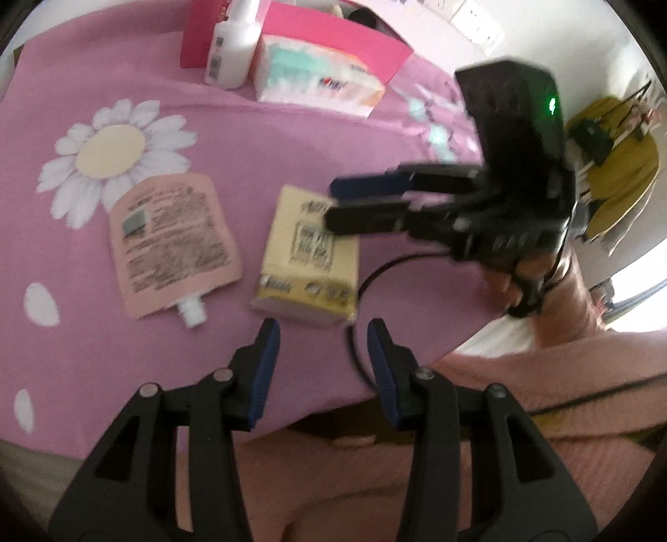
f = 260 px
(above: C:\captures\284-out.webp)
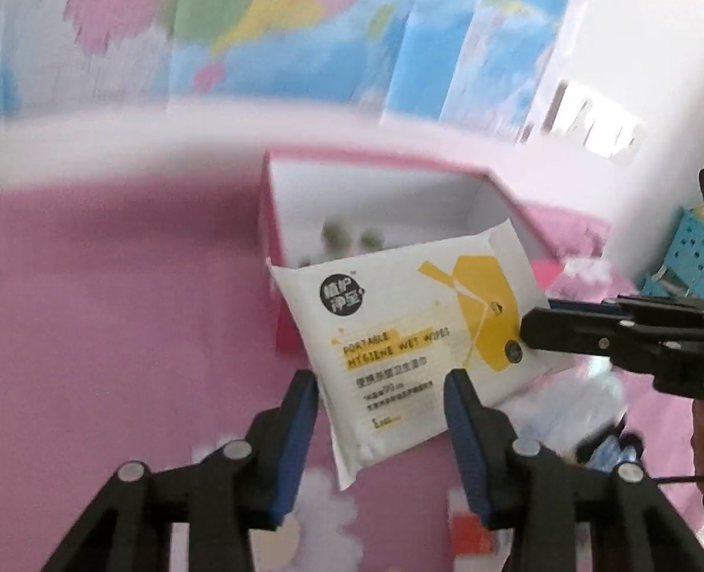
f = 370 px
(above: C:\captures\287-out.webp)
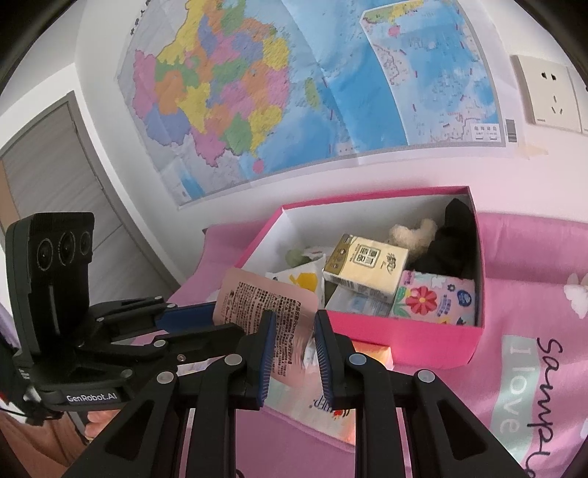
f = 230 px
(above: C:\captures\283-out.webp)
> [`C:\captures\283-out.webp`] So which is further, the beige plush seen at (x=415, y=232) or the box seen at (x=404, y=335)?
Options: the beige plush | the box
the beige plush
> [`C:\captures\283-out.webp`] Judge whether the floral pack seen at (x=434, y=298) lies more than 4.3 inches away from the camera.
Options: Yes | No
Yes
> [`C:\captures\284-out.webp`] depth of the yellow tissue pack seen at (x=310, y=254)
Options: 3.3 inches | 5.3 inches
5.3 inches
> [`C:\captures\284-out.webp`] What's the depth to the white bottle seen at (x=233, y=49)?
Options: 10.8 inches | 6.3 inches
6.3 inches
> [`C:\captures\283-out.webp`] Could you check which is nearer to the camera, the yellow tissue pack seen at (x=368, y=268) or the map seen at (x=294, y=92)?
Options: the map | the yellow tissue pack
the yellow tissue pack
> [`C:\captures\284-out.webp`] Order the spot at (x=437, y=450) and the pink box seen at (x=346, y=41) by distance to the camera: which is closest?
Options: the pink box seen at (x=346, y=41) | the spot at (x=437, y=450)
the spot at (x=437, y=450)
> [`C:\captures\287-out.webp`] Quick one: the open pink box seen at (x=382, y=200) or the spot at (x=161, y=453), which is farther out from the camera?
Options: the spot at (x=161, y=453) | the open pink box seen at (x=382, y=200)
the open pink box seen at (x=382, y=200)
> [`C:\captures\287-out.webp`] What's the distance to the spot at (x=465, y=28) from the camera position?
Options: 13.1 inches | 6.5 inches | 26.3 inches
13.1 inches
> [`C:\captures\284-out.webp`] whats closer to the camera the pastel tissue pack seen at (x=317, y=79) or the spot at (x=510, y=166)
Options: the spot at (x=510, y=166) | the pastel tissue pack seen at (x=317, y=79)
the spot at (x=510, y=166)
